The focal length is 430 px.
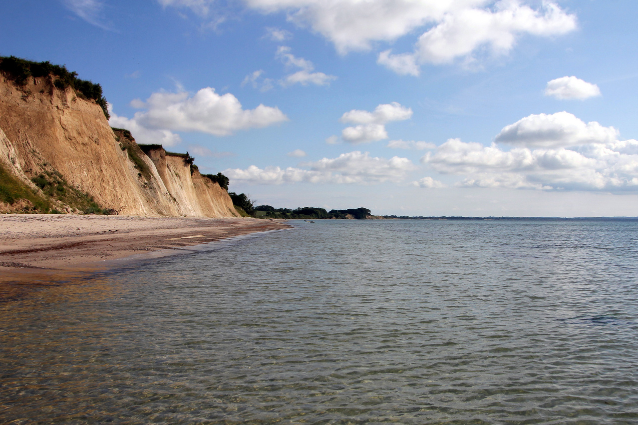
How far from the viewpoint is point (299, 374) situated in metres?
5.58

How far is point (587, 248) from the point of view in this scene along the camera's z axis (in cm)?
3487

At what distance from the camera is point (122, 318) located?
8396mm

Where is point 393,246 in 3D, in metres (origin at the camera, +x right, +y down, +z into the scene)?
(6.33, 2.87, 35.80)

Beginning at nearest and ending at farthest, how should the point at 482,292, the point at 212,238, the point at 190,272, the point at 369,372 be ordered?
1. the point at 369,372
2. the point at 482,292
3. the point at 190,272
4. the point at 212,238

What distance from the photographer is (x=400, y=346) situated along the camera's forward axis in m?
6.83

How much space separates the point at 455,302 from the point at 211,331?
6.17 meters

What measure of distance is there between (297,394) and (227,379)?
40.7 inches

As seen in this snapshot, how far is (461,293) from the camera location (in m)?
11.9

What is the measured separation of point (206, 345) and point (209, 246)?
21102mm

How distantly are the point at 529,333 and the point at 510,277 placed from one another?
870 centimetres

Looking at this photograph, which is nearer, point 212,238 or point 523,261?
point 523,261

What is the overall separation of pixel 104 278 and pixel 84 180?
32457mm

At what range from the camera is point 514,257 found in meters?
25.0

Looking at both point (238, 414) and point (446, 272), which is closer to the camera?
point (238, 414)

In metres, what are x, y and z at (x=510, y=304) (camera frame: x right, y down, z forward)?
(4.85, 2.33, 10.60)

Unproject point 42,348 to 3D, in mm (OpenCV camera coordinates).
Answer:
(-4110, 2040, 6427)

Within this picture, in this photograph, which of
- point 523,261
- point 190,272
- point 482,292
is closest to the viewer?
point 482,292

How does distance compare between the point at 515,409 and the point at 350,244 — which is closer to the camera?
the point at 515,409

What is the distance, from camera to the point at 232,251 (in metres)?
24.3

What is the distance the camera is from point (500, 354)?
656 cm

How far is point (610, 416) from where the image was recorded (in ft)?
14.9

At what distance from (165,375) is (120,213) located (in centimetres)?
4276
